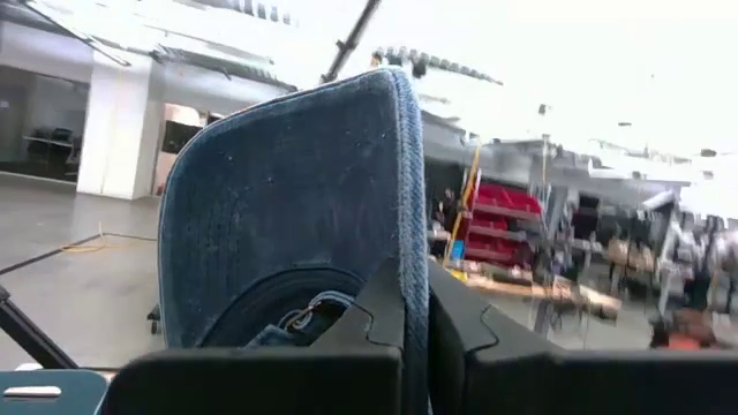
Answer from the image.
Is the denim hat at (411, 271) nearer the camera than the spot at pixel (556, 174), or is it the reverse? When the denim hat at (411, 271) and the spot at pixel (556, 174) are compared by distance to the camera, the closer is the denim hat at (411, 271).
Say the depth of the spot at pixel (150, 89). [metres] The camera is separated from the spot at pixel (150, 89) by 4.9 m.
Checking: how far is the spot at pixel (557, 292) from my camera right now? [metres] Along the camera's viewing axis, the spot at pixel (557, 292) is 2.6 m out.
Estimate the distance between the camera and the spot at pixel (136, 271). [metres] The camera sees the spot at pixel (136, 271) at a depth of 3.4 m.
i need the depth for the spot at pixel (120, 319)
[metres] Relative to the camera, the spot at pixel (120, 319) sits at a depth of 2.5 m.
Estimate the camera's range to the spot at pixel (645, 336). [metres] In camera coordinates, the spot at pixel (645, 336) has a depth of 4.4 m.
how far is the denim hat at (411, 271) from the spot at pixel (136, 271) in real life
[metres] The real-world distance between the spot at pixel (136, 271) and the denim hat at (411, 271) is approximately 4.1 m.
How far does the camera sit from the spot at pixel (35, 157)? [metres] The z-distance from the camera to the spot at pixel (35, 157) is 4.7 m.
